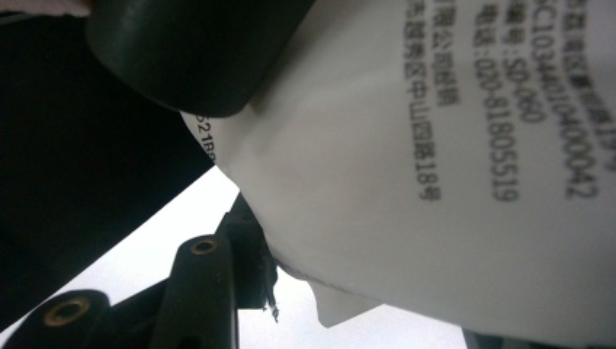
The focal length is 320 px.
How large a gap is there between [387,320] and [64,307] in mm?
173

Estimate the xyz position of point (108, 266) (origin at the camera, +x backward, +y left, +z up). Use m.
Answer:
(-0.327, 0.207, -0.096)

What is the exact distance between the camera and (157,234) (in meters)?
0.351

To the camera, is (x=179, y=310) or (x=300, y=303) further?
(x=300, y=303)

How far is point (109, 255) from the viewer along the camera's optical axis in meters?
0.345

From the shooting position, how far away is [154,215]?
1.278 feet

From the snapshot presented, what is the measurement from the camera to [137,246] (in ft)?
1.124

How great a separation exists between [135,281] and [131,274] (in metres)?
0.016

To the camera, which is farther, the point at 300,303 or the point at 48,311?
the point at 300,303

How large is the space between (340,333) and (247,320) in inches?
2.70

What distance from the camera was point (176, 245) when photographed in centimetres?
32.2

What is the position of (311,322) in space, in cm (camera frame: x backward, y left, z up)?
(-20.4, -0.3, -9.5)

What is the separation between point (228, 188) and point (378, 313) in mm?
251

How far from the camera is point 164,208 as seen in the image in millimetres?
396

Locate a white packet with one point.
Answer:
[436, 181]

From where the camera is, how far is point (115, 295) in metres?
0.286

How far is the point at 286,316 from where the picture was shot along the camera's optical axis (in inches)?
8.38
